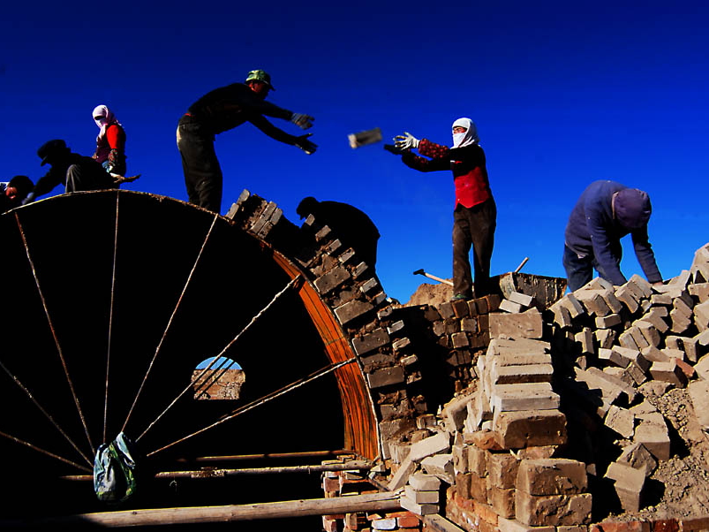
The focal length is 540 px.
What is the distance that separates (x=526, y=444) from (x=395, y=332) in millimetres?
2041

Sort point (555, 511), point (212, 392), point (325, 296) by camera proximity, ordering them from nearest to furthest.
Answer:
point (555, 511), point (325, 296), point (212, 392)

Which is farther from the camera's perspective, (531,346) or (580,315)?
(580,315)

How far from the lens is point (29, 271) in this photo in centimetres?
663

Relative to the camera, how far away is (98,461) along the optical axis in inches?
220

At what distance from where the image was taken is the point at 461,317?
6416mm

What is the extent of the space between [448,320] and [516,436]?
2219mm

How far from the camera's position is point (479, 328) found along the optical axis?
6441mm

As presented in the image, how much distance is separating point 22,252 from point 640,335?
708 cm

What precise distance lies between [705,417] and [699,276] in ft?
8.18

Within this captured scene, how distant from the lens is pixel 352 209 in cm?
877

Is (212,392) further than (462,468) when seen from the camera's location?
Yes

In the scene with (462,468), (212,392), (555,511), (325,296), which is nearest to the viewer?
(555,511)

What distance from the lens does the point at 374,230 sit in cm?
907

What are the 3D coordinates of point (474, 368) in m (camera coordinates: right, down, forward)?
(1.40, 1.18, 6.31)

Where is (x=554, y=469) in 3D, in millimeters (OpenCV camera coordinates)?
(1472, 1493, 3982)

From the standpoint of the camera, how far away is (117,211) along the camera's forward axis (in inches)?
221

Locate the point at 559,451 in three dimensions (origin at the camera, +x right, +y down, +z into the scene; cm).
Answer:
(163, 147, 430)

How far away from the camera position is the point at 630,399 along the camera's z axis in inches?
209

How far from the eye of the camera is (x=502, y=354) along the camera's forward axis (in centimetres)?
502

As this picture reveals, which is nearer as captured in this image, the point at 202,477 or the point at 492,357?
the point at 492,357

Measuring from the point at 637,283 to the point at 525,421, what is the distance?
137 inches

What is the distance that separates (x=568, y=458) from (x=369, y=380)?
214 cm
